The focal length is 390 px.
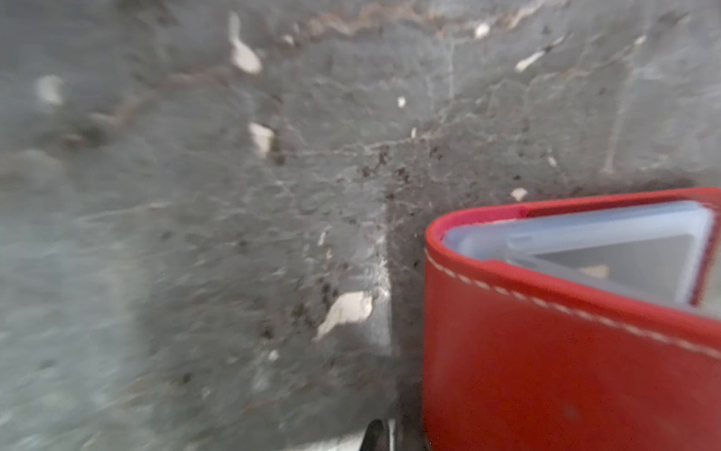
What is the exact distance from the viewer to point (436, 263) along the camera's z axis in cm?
7.3

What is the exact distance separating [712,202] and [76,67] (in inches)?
5.47

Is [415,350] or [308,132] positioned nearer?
[308,132]

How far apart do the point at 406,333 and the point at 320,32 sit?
2.45 inches

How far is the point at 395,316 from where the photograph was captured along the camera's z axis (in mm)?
89

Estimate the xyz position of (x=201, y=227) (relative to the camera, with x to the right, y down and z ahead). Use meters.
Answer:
(-0.029, 0.000, 0.074)

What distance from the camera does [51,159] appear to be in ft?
0.216

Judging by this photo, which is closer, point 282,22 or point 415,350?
point 282,22

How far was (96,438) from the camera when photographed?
0.085 meters

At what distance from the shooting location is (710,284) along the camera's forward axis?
0.360ft

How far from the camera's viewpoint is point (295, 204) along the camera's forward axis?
0.248ft

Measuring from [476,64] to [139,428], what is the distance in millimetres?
98

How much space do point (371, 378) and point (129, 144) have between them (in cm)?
6.7

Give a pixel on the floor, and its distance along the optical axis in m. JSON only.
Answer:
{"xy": [80, 257], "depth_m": 0.072}

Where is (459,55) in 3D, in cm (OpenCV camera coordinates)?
(1.9, -3.0, 7.1)

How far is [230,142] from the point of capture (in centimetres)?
7.0

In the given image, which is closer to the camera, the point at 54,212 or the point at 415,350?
the point at 54,212

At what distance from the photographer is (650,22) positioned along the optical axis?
0.250 feet
